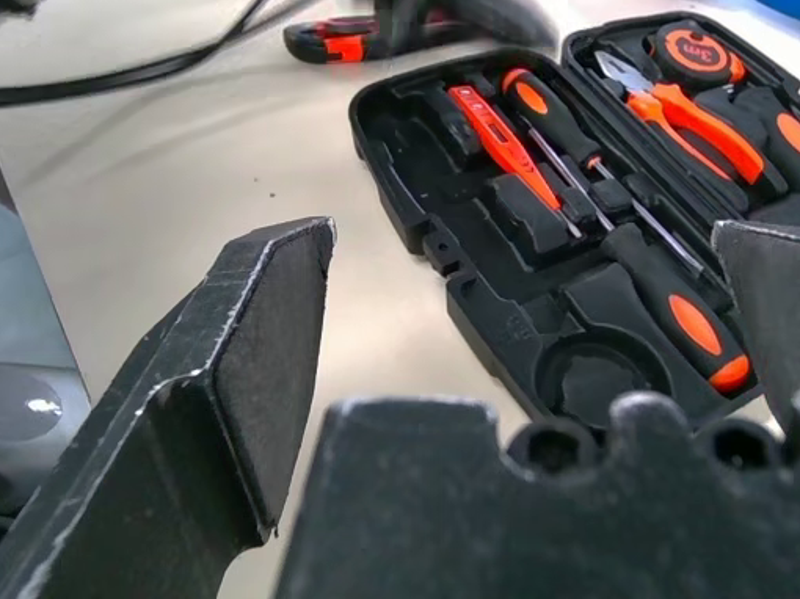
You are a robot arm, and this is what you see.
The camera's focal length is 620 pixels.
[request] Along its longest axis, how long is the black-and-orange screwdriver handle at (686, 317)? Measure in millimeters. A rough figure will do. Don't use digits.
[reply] ninety-one millimetres
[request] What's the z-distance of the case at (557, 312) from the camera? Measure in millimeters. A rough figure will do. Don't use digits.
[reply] two hundred eighty millimetres
